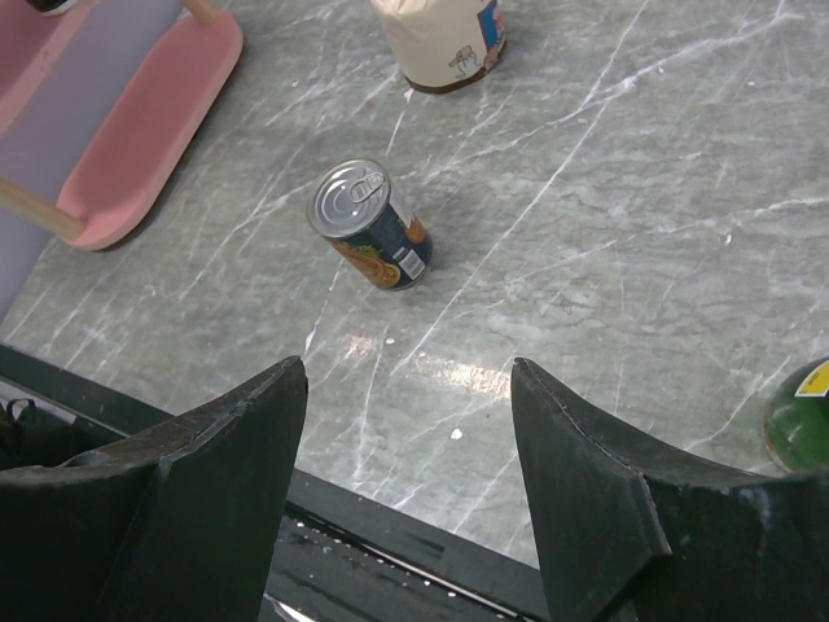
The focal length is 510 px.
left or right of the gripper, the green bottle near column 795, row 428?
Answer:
Right, as far as I can tell.
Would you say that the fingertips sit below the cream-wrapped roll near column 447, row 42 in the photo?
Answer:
Yep.
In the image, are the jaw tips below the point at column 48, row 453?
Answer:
Nope.
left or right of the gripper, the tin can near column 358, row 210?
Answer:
Left, as far as I can tell.
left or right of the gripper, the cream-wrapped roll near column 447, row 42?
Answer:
Right, as far as I can tell.
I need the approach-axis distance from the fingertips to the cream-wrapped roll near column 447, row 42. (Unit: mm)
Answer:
437 millimeters along the approach axis.
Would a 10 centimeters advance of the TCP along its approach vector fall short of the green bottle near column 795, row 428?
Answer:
nope
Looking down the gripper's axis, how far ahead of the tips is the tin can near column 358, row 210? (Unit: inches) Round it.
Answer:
I'd say 9 inches.
